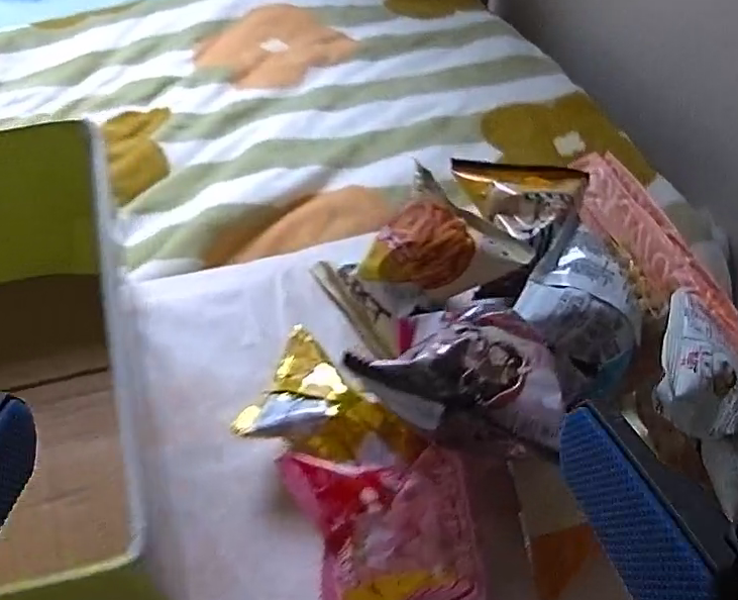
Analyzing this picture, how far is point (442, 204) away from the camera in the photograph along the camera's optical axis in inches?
16.48

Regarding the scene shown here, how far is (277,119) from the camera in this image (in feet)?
3.006

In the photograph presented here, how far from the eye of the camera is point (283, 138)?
88.4 centimetres

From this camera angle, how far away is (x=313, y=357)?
0.386 m

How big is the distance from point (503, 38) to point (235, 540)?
108.1cm

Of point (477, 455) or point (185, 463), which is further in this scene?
point (185, 463)

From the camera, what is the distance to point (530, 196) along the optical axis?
43.9cm

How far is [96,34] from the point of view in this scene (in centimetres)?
103.7

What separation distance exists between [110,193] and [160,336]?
13.0cm

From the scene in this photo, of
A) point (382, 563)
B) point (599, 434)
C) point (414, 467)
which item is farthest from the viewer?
point (414, 467)

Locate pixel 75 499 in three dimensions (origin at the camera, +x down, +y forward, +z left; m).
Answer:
(0.125, 0.330, 0.172)

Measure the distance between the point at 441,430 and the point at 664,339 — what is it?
0.169m

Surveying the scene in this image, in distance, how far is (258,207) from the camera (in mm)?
770

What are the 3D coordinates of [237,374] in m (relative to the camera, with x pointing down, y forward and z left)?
(0.051, 0.415, 0.088)

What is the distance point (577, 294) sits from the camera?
0.370 meters

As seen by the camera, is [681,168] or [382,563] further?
[681,168]

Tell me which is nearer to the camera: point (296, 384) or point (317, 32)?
point (296, 384)

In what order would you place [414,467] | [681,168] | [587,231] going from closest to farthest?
[414,467]
[587,231]
[681,168]

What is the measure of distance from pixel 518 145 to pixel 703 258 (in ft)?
1.067

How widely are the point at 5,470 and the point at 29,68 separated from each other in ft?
3.737

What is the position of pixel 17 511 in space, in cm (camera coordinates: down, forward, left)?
(13.6, 31.9, 20.8)

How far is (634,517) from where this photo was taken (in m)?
0.092

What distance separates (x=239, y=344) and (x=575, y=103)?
79.3cm
